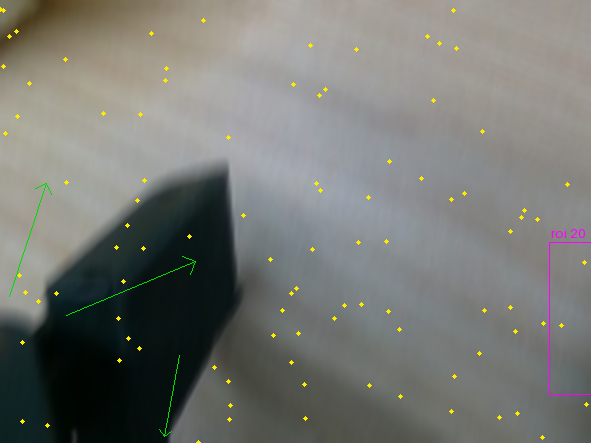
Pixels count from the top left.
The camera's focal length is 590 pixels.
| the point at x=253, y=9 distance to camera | 13.4 cm |
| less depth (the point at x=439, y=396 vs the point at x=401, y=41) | The point at x=439, y=396 |
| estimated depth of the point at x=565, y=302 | 9.6 cm |
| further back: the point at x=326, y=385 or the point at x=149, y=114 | The point at x=149, y=114 |
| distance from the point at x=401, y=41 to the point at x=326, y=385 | 7.4 cm |
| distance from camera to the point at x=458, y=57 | 12.0 cm |
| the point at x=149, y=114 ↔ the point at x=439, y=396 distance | 8.0 cm |
